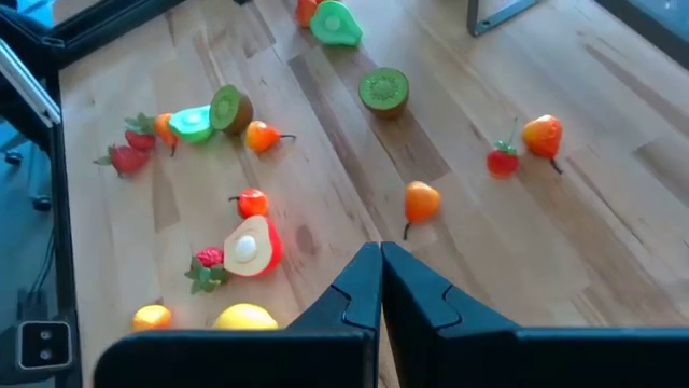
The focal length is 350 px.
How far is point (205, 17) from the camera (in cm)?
49.8
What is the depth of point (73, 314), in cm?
35.7
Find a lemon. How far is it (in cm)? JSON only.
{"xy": [244, 317], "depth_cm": 28.3}
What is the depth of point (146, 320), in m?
0.309
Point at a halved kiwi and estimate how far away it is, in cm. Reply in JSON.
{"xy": [383, 84], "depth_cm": 34.2}
